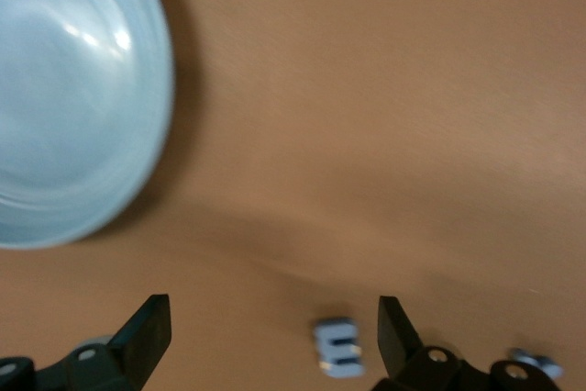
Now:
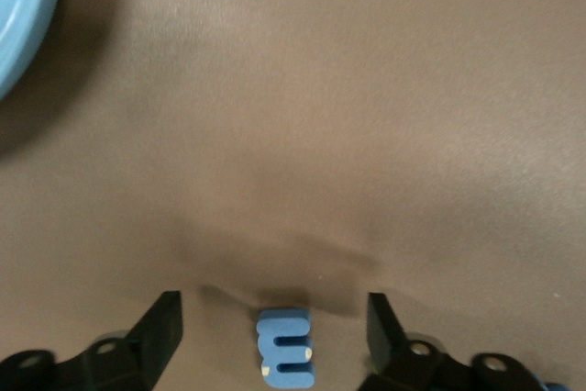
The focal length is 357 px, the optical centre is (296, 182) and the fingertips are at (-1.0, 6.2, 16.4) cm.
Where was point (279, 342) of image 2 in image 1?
[334, 343]
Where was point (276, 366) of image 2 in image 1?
[333, 361]
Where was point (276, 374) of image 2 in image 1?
[334, 367]
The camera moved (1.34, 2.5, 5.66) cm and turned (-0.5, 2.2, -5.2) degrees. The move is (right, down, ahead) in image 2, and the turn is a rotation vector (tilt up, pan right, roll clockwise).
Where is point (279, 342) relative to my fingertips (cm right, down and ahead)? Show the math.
Same point in image 1: (334, 343)
Lens distortion: small
With the camera's turn undone = (334, 343) rotated by (0.5, -2.2, 5.2) degrees = (306, 341)
Disparity in x = 306 - 279 = 27 px
Pixels from centre = 306 - 296 = 10 px
Depth = (focal length * move right - pixels from centre * move ahead) / disparity = (357 * 1.34 - 10 * 5.66) / 27 = (478.38 - 56.6) / 27 = 421.78 / 27 = 15.6 cm
Right of the camera = (x - centre x) * depth / focal length = (279 - 296) * 15.6 / 357 = -0.7 cm
Down from the camera = (y - centre y) * depth / focal length = (342 - 182) * 15.6 / 357 = 7.0 cm
From the fingertips = (right, down, depth) - fingertips = (-0.7, 7.0, 15.6) - (-1.0, 6.2, 16.4) = (0.3, 0.8, -0.8) cm
Between the fingers? yes
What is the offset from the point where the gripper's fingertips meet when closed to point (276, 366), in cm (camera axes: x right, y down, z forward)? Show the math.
Same point in image 1: (333, 361)
Lens distortion: small
With the camera's turn undone = (333, 361) rotated by (0.5, -2.2, 5.2) degrees = (303, 359)
Disparity in x = 303 - 276 = 27 px
Pixels from centre = 303 - 296 = 7 px
Depth = (focal length * move right - pixels from centre * move ahead) / disparity = (357 * 1.34 - 7 * 5.66) / 27 = (478.38 - 39.62) / 27 = 438.76 / 27 = 16.3 cm
Right of the camera ~ -0.9 cm
Down from the camera ~ 8.6 cm
From the fingertips = (right, down, depth) - fingertips = (-0.9, 8.6, 16.3) - (-1.0, 6.2, 16.4) = (0.1, 2.4, -0.1) cm
Between the fingers? no
